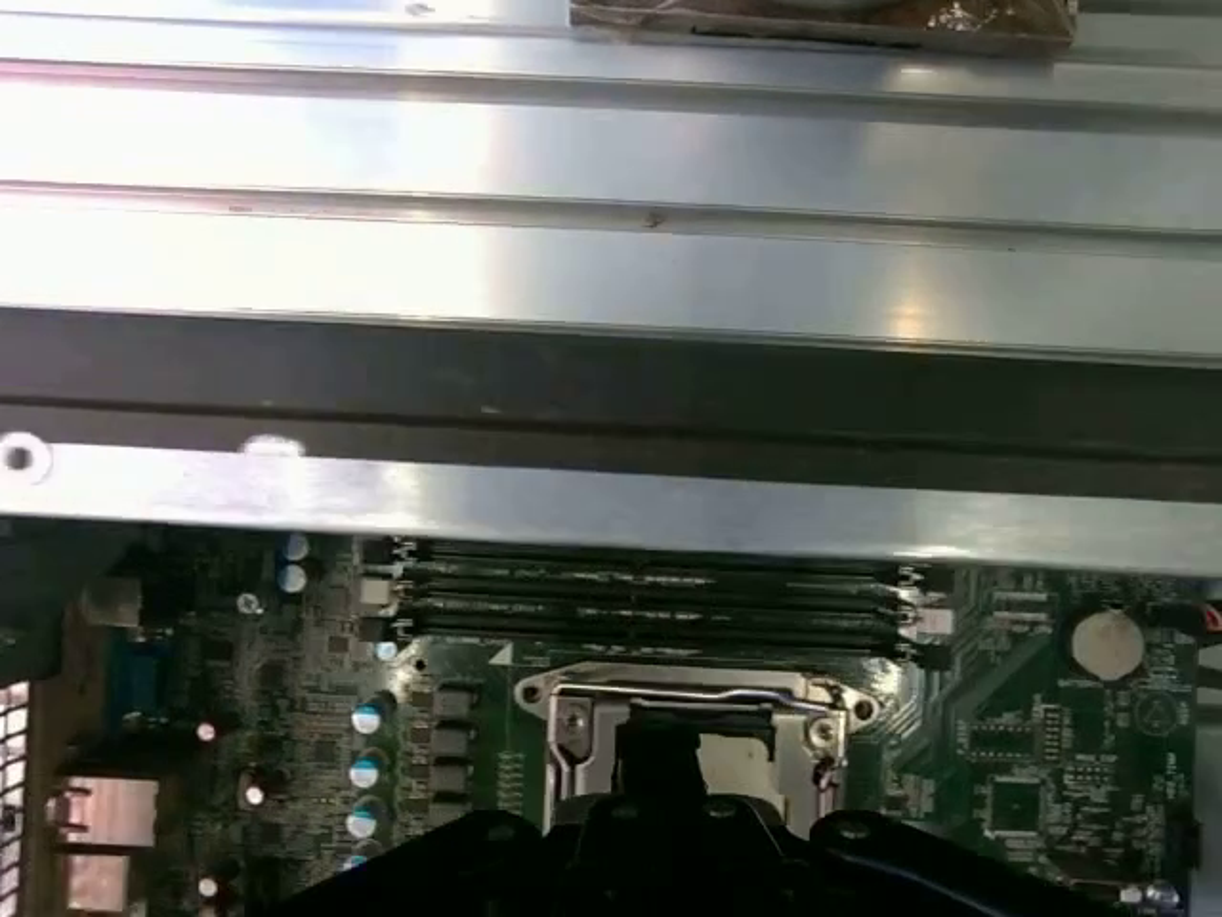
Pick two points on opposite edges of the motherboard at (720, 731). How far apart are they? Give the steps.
Actual size ≈ 30.3 cm
Opposite edges: (106, 722), (1192, 738)
Size in pixels = sqrt((1192 - 106)^2 + (738 - 722)^2) = 1086 px
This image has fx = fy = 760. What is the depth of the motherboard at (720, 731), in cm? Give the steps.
Distance = focal length * actual size / size in pixels = 760 * 30.3 / 1086 = 21.2 cm
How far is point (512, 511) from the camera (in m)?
0.067
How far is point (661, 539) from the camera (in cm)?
6.7
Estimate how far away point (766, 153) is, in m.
0.241
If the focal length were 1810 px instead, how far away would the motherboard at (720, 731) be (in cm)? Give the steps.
Distance = focal length * actual size / size in pixels = 1810 * 30.3 / 1086 = 50.5 cm
